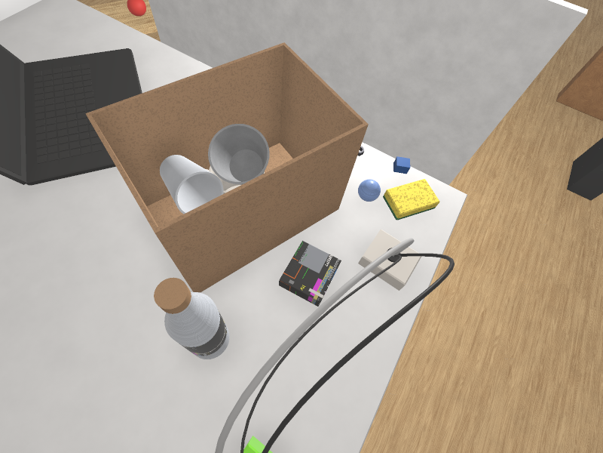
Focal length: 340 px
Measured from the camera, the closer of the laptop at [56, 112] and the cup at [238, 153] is the cup.
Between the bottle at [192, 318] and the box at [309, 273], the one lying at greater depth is the box.
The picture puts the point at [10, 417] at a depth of 44.4 centimeters.
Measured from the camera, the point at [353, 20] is 83.7 centimeters away.
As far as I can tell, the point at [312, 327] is 34.3 centimeters from the camera.
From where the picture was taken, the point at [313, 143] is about 58.9 centimeters away.
